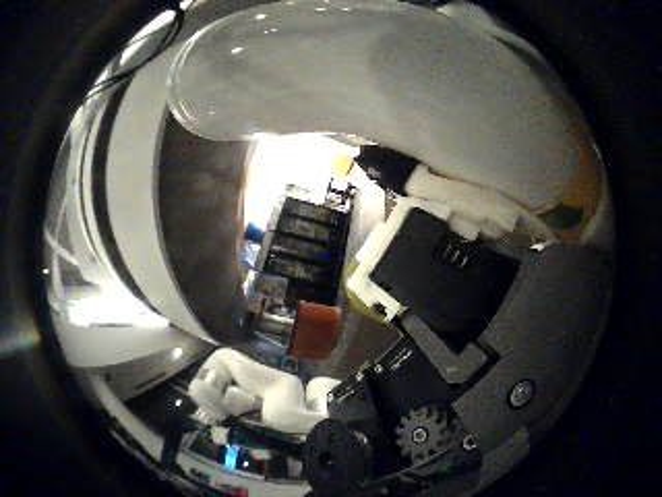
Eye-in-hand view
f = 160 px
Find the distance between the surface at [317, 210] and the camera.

Estimated at 12.1 ft.

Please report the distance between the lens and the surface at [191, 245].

About 4.9 ft.

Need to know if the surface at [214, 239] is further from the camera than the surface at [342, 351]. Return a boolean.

false

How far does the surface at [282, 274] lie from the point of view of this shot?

That's 11.3 ft.

